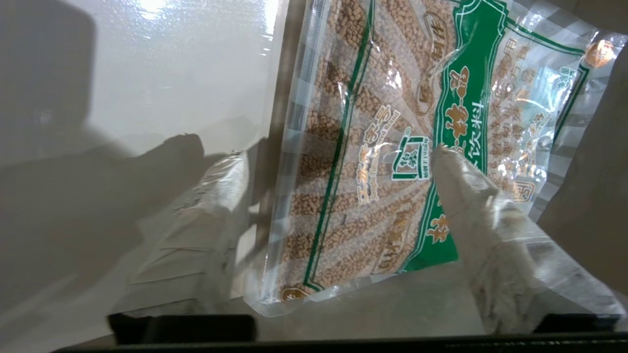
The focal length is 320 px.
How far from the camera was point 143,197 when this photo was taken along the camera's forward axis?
15.4 cm

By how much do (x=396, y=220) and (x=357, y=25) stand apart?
0.375ft

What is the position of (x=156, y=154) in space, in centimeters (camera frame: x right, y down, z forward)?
(-7.4, -1.1, 15.0)

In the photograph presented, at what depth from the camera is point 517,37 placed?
22.6 cm

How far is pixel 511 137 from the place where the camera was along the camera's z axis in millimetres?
262

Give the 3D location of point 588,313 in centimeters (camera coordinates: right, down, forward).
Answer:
(5.6, 2.8, 6.3)

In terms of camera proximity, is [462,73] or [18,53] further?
[462,73]

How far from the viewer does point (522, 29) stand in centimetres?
22.4

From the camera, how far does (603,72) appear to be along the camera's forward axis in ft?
0.865

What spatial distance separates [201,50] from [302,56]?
4.7cm

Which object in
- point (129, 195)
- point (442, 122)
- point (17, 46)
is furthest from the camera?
point (442, 122)

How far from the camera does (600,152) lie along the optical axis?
29.1 cm

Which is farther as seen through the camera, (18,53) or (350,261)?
(350,261)

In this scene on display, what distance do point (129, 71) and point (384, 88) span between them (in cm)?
12.0

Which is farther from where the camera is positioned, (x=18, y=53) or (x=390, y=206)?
(x=390, y=206)

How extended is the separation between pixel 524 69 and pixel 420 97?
12.8 cm

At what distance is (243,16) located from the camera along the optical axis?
0.484ft

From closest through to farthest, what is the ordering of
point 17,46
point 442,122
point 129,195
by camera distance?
1. point 17,46
2. point 129,195
3. point 442,122

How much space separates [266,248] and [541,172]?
0.866ft

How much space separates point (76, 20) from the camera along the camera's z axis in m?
0.115

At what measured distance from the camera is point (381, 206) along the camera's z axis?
18.9 cm

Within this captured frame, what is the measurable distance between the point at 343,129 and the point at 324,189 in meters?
0.035

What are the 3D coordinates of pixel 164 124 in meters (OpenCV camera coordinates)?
(-0.069, -0.025, 0.147)
